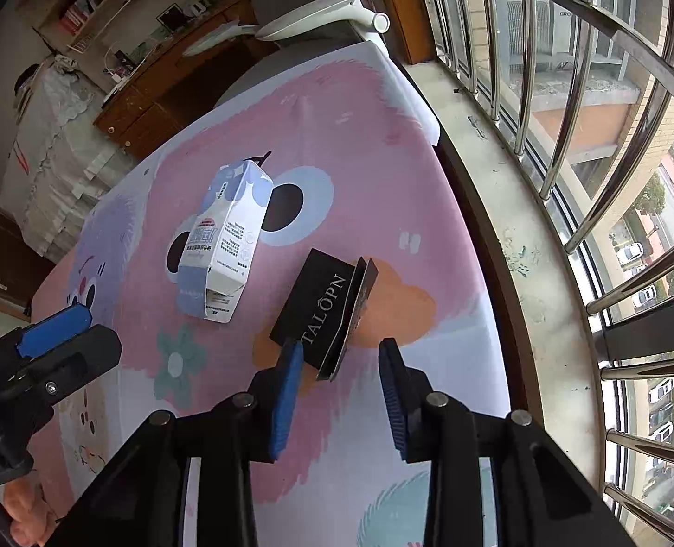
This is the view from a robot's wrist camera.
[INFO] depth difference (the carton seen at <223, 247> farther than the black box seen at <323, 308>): 1.0 in.
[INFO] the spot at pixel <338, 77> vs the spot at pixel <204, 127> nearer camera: The spot at pixel <338, 77>.
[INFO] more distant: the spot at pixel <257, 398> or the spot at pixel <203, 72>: The spot at pixel <203, 72>.
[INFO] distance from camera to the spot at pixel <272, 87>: 13.1 in.
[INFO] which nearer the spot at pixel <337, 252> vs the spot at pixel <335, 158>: The spot at pixel <337, 252>.
